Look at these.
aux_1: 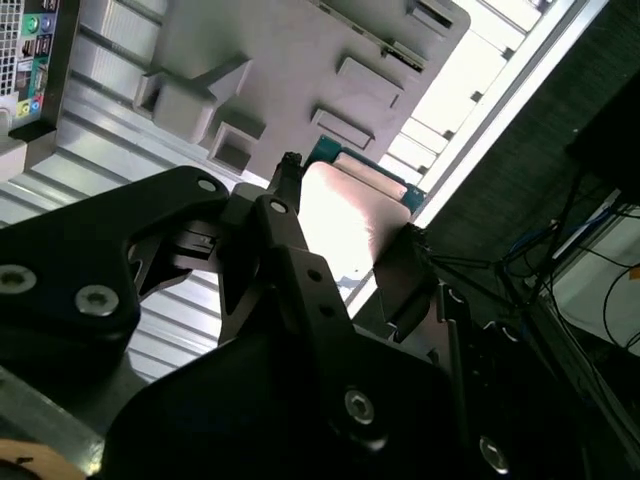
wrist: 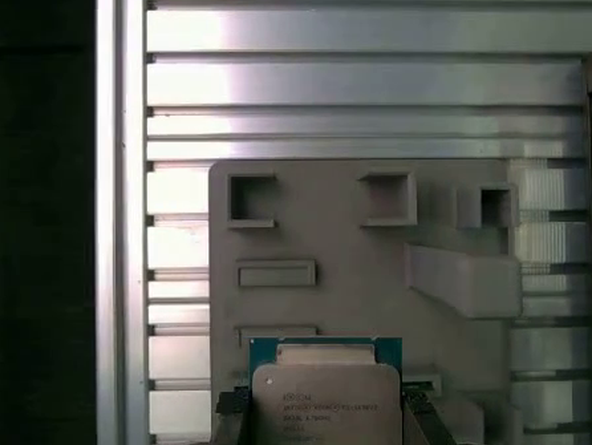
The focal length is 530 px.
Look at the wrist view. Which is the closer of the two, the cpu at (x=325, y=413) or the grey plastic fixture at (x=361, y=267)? the cpu
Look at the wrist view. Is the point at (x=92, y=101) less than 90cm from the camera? nope
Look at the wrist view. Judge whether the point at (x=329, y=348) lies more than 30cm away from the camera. nope
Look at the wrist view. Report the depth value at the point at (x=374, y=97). 38.9cm
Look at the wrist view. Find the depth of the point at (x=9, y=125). 120.1cm
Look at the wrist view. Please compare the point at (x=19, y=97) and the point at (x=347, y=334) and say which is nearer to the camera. the point at (x=347, y=334)
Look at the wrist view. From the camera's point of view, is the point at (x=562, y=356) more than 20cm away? yep
